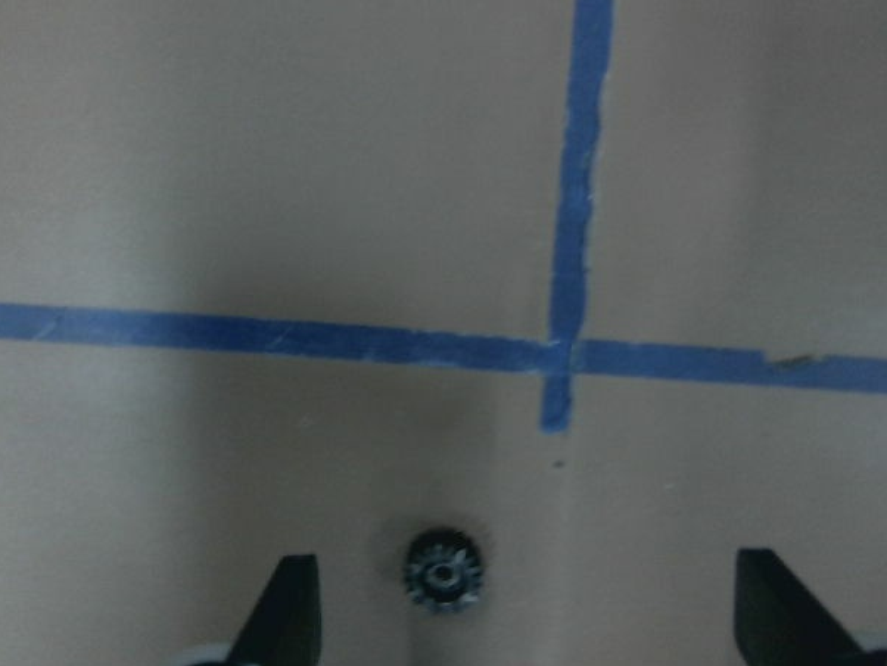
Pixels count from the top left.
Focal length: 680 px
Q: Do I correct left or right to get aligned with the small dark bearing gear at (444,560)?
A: Left
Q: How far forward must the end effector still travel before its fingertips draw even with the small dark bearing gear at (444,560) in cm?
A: 3 cm
